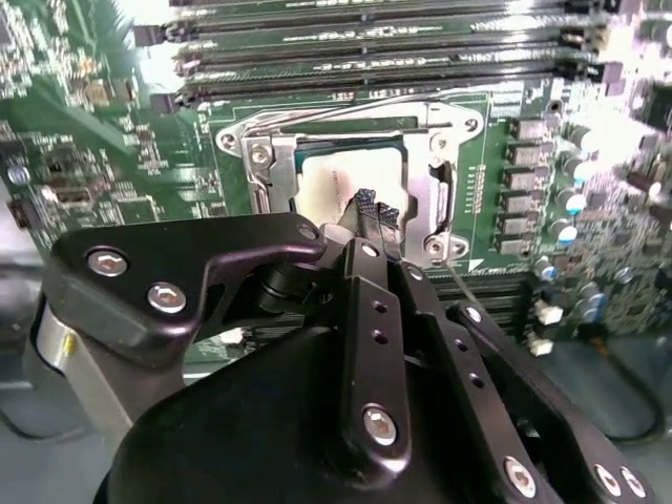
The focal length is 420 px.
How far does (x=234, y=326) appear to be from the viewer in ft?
0.342

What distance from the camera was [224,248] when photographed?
0.090 meters

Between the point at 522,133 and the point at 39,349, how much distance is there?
16.0 centimetres

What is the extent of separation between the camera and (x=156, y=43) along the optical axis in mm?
130

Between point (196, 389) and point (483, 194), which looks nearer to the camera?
point (196, 389)

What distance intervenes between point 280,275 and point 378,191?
7.2 cm

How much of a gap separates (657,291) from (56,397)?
9.76 inches

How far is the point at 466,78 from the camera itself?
150mm

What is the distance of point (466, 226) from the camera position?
18.4cm

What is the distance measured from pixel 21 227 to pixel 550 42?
0.218 metres

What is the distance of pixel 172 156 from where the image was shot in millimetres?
166

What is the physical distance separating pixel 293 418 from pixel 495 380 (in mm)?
61

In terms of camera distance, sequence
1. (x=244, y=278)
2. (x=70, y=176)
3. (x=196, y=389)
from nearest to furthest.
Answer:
(x=196, y=389)
(x=244, y=278)
(x=70, y=176)

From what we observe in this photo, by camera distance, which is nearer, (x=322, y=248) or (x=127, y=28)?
(x=322, y=248)

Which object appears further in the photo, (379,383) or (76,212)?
(76,212)

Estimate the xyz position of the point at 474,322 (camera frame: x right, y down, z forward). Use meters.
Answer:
(0.038, 0.020, 0.112)

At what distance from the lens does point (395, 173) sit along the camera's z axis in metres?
0.160

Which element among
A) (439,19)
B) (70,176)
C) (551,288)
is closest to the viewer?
(439,19)

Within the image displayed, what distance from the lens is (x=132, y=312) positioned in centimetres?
6.6

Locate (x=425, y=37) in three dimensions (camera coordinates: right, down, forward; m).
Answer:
(0.032, -0.073, 0.142)

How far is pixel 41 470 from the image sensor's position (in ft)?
0.588

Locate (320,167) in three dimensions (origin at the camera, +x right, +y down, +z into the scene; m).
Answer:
(-0.005, -0.032, 0.160)

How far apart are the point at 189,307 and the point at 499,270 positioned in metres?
0.161
